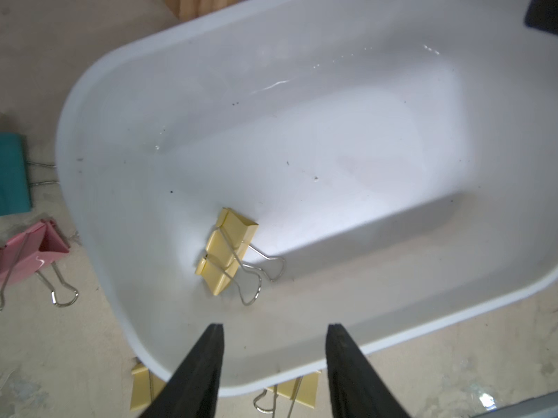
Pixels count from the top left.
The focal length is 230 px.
(1) depth of the surface at x=416, y=242
Use inches. Number only.
Solution: 7.0
(2) Is the camera closer to the surface at x=453, y=219 than to the surface at x=97, y=208? Answer yes or no.
Solution: no
(3) Is the surface at x=156, y=43 farther from the camera than the surface at x=221, y=149, or is it the other way around?
Solution: surface at x=221, y=149
(4) How far away from the viewer does the surface at x=9, y=62 sit (inches)? Number only.
Solution: 5.6
(5) How long would a straight line from the surface at x=396, y=329 to the surface at x=221, y=149 be (inches)? Number only.
Solution: 5.6
(6) What distance is the surface at x=396, y=329 from the camera at (inches)? Number only.
Solution: 5.0
